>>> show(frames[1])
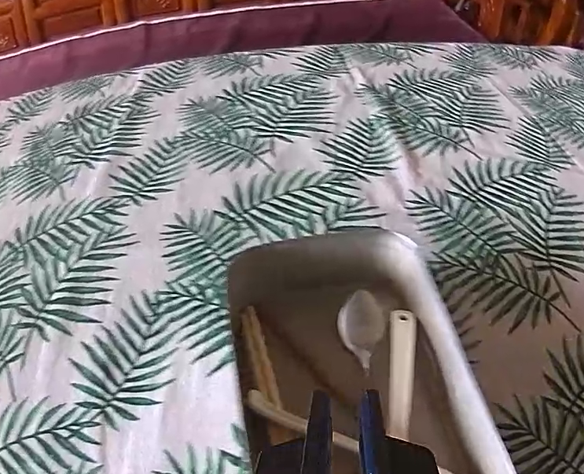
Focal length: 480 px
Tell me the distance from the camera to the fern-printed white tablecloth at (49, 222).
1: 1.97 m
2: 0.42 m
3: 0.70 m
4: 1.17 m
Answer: 2: 0.42 m
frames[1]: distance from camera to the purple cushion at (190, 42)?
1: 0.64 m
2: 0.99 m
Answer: 2: 0.99 m
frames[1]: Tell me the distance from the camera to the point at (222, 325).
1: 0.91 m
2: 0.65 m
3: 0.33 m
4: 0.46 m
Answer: 3: 0.33 m
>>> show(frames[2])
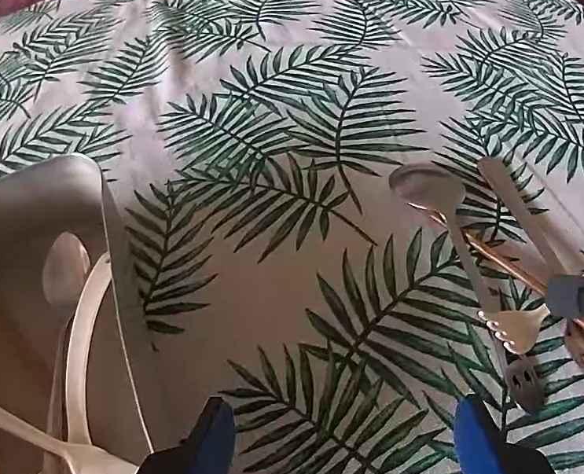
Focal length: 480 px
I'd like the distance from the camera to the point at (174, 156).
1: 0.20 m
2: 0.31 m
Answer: 2: 0.31 m
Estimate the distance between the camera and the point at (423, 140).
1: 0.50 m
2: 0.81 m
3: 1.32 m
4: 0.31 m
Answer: 4: 0.31 m
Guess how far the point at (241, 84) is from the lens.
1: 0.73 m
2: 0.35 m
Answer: 2: 0.35 m
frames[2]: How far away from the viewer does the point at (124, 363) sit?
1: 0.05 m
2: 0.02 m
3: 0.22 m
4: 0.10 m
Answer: 3: 0.22 m
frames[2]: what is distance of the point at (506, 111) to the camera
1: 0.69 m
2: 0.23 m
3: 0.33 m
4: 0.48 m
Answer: 3: 0.33 m
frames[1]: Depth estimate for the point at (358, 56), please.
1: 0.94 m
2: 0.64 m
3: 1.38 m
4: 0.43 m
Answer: 2: 0.64 m
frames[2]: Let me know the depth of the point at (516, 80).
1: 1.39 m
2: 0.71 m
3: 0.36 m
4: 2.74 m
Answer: 3: 0.36 m
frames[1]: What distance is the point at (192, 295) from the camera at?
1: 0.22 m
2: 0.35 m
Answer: 2: 0.35 m
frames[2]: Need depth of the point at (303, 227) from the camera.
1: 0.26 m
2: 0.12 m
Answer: 1: 0.26 m
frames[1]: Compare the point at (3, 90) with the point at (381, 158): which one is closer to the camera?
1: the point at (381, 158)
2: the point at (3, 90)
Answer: 1: the point at (381, 158)
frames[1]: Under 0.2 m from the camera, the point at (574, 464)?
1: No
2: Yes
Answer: 1: No
